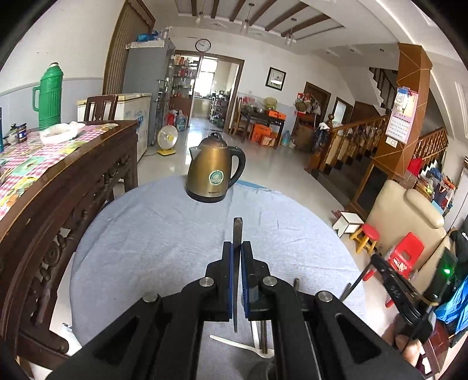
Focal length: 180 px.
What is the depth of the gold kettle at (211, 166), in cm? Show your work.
Physical size ≈ 22.4 cm
Opposite edges: (190, 196), (227, 145)
Size in the image = √((227 - 190)² + (196 - 145)²) = 63 px
Depth = focal length · physical size / size in the image = 180 · 22.4 / 63 = 64.0 cm
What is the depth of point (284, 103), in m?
4.197
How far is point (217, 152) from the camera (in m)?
0.572
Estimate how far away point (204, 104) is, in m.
4.145
